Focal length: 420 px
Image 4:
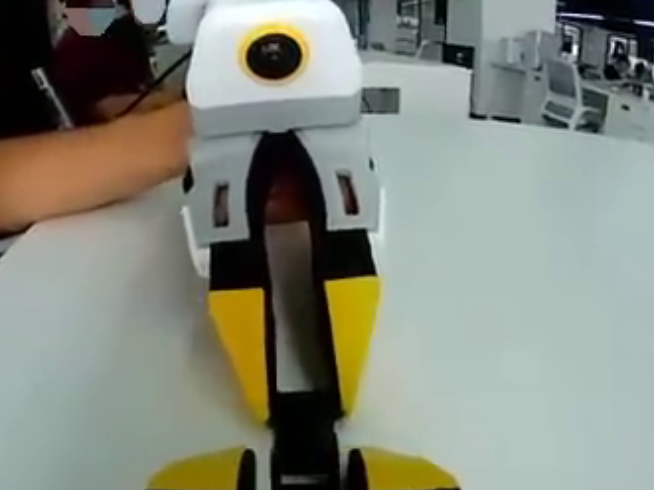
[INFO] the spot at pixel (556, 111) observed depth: 294 cm
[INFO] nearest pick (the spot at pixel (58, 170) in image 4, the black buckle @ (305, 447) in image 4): The black buckle @ (305, 447) in image 4
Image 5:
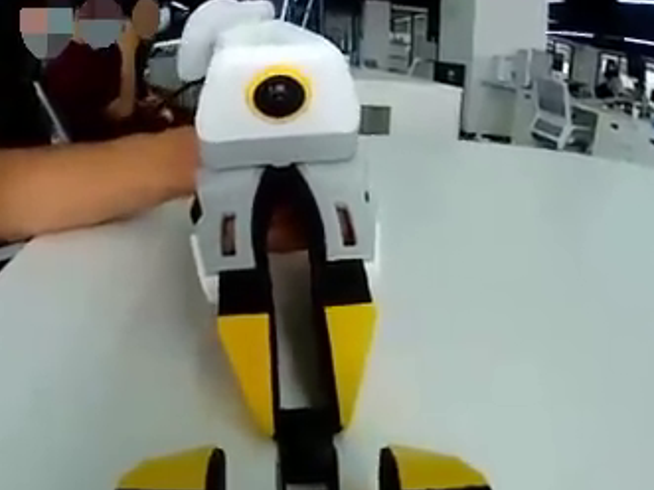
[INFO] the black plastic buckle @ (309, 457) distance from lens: 13 cm
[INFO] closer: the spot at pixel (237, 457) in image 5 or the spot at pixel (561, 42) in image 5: The spot at pixel (237, 457) in image 5
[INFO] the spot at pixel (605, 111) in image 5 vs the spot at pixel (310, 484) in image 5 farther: The spot at pixel (605, 111) in image 5
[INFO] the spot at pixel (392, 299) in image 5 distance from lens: 24 cm
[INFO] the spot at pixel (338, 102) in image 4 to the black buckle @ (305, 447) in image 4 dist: 14 cm
